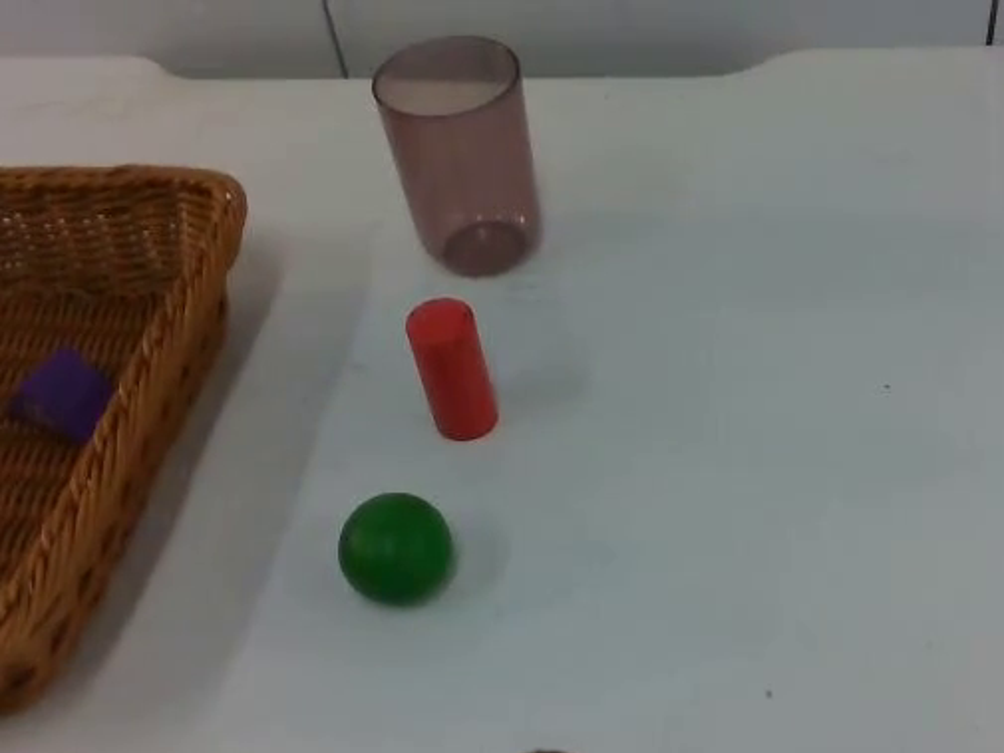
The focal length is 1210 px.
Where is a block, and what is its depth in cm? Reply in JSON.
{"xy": [60, 390], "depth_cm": 54.3}
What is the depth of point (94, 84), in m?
0.789
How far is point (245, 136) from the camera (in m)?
0.731
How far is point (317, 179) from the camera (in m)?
0.694
